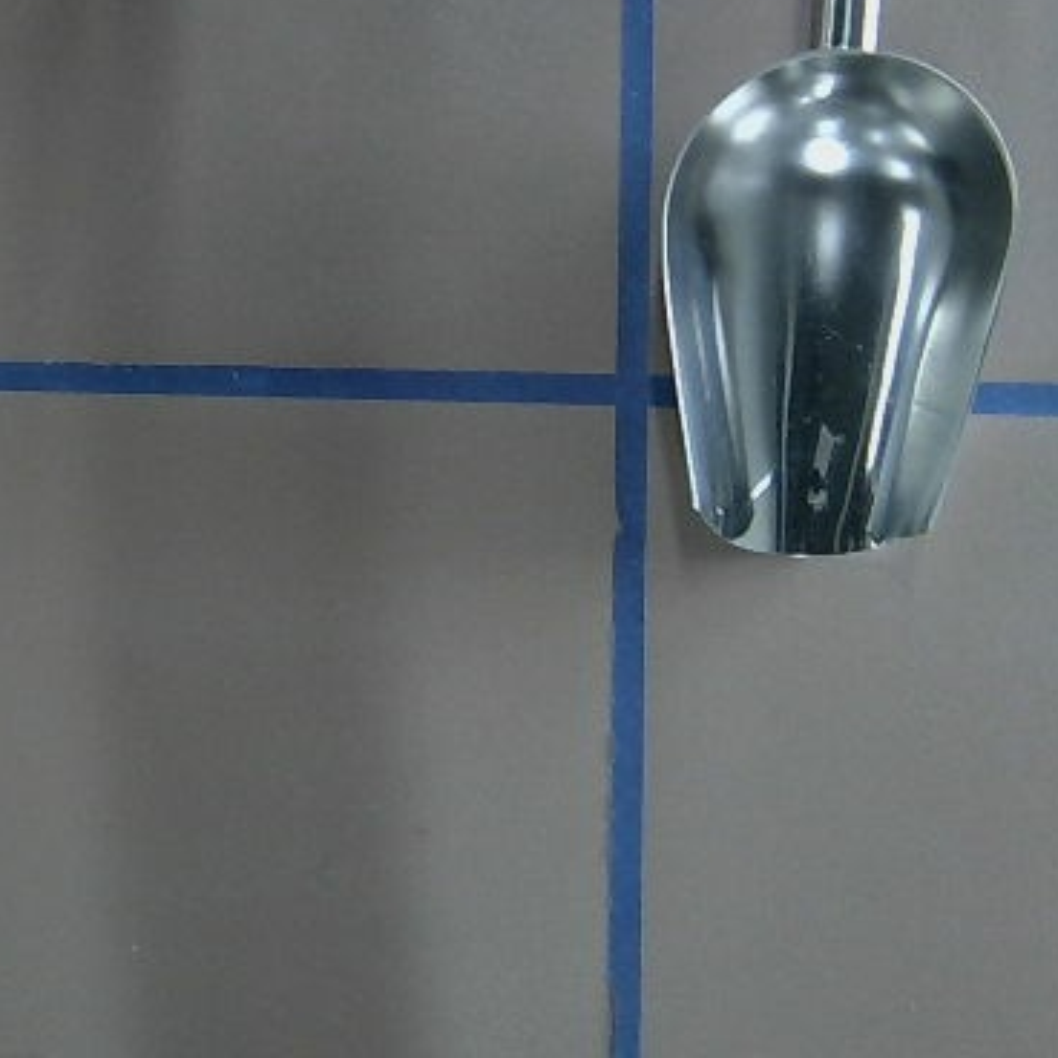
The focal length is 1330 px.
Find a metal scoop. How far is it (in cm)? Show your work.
Pixel: (840, 202)
Endpoints: (713, 111), (1009, 168)
Span in pixels = sqrt((1009 - 713)^2 + (168 - 111)^2) = 301 px
Actual span ≈ 8.2 cm
Distance = focal length * actual span / span in pixels = 1330 * 8.2 / 301 = 36.2 cm
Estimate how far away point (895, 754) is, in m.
0.402
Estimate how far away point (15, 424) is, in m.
0.438
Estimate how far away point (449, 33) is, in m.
0.435
